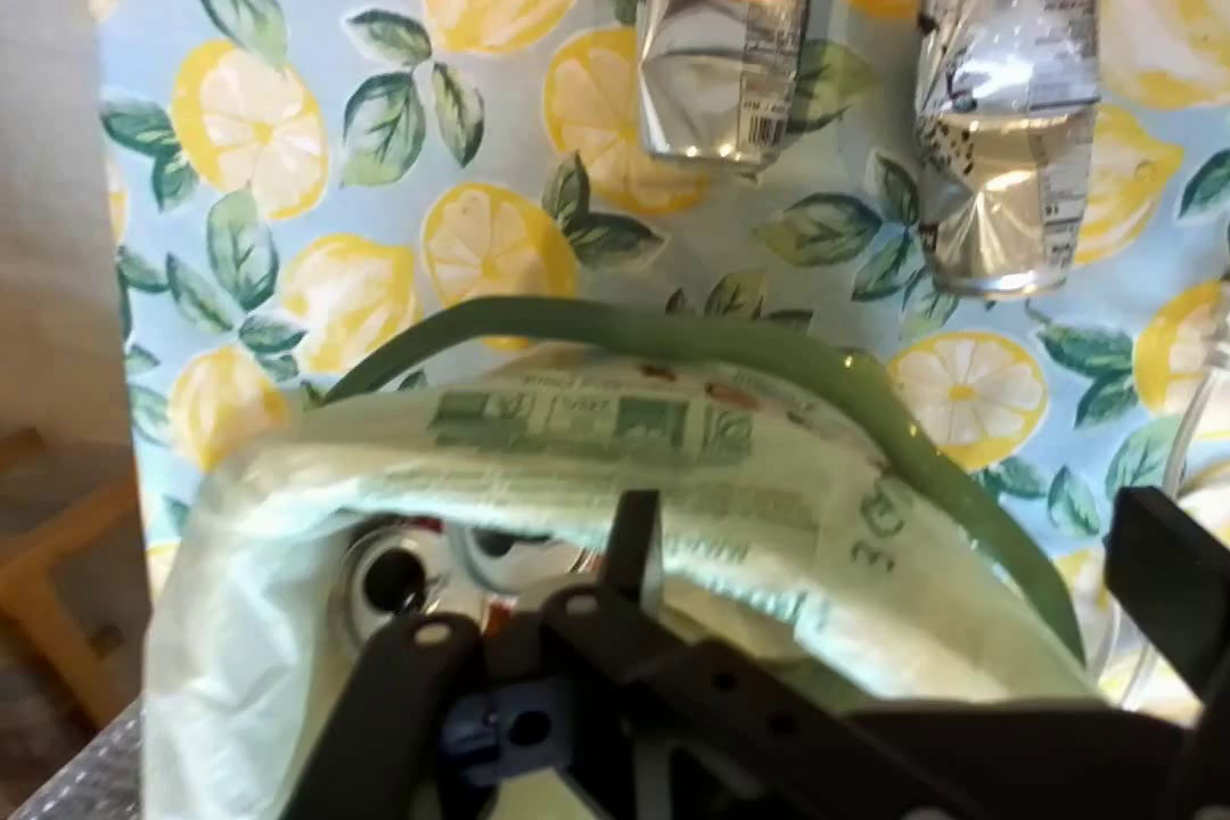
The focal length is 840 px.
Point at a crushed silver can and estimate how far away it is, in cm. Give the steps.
Location: (1009, 49)
Edges: (919, 149), (1091, 149)
Apparent span = 1091 - 919 = 172 px
Real span ≈ 6.6 cm
Depth = focal length * real span / apparent span = 840 * 6.6 / 172 = 32.2 cm
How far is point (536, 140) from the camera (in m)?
0.367
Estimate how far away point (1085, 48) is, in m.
0.300
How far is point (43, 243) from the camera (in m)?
1.214
